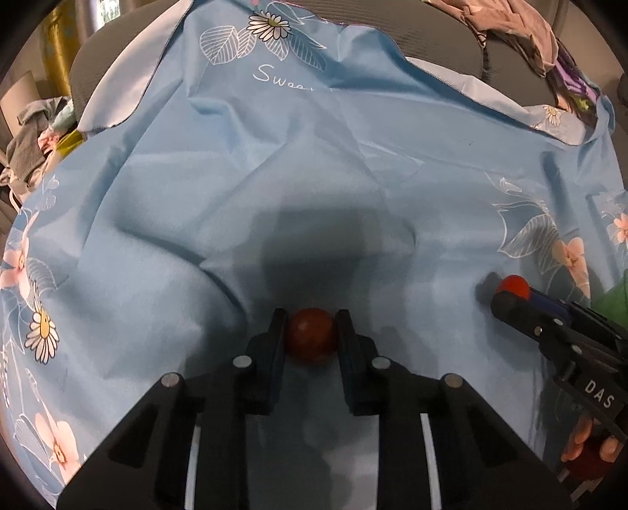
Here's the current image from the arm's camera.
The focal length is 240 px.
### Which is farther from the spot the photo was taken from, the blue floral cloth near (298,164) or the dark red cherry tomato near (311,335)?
The blue floral cloth

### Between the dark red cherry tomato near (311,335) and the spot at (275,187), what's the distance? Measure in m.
0.086 meters

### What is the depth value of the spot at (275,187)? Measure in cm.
13.7 centimeters

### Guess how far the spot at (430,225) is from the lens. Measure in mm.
128 millimeters

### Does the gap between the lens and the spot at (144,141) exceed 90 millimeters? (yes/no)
Yes

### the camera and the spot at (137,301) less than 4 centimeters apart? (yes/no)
No

